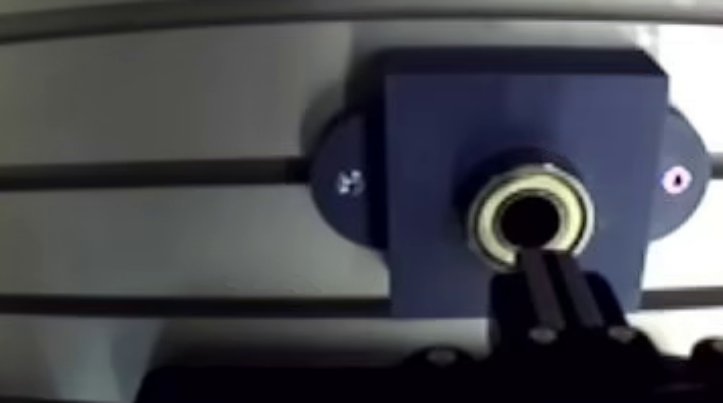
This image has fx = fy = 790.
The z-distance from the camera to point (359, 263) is 24.8 cm.
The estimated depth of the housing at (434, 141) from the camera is 20.3 cm.
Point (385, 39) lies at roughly 21.5 cm from the camera.
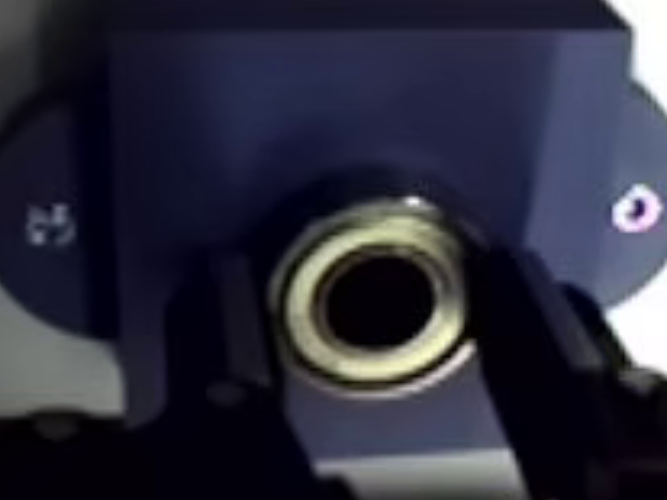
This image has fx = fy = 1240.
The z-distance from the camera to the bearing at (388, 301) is 18.3 cm.
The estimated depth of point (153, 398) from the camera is 19.2 cm.
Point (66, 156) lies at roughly 18.5 cm from the camera.
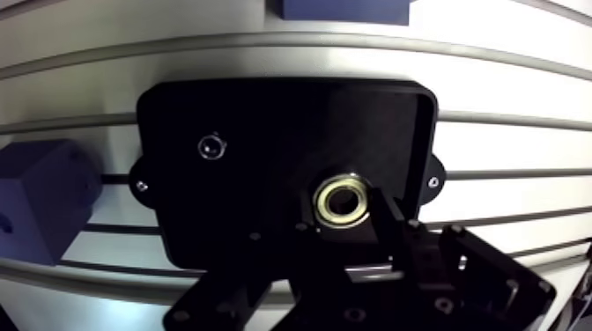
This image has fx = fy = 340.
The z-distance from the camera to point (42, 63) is 20.7 cm.
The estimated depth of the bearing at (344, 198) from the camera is 18.0 cm.
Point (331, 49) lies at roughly 20.8 cm from the camera.
